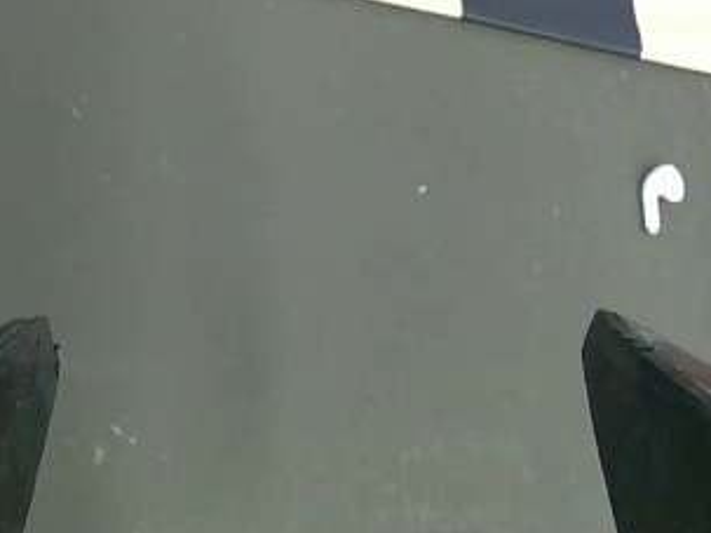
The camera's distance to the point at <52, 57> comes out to 344 millimeters.
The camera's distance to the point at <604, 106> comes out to 425 millimeters.
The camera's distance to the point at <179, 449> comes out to 334 millimeters.
